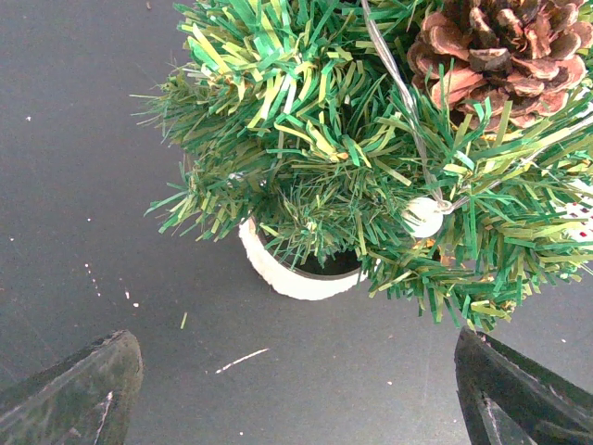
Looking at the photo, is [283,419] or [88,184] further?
[88,184]

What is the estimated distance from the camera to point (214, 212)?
6.42 inches

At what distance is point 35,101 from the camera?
0.351 metres

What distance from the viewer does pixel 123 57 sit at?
39.7cm

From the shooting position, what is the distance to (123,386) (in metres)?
0.087

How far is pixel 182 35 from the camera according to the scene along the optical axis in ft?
1.405

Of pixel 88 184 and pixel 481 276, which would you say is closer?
pixel 481 276

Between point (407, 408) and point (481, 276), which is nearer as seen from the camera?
point (481, 276)

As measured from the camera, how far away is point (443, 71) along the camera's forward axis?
0.093m

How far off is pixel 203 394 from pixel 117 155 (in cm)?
22.6

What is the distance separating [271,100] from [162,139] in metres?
0.294

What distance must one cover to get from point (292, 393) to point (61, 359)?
0.542 ft

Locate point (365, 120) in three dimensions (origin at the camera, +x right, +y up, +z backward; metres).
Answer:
(0.020, 0.031, -0.107)

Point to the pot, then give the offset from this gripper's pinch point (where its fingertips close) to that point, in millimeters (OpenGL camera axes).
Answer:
[288,273], offset (-7, 0, -157)

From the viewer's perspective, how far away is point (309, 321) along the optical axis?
11.59 inches

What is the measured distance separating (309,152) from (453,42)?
4.5cm

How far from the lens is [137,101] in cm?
37.1

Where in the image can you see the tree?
(371, 158)

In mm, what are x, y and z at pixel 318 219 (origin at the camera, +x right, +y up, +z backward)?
(8, 2, -135)
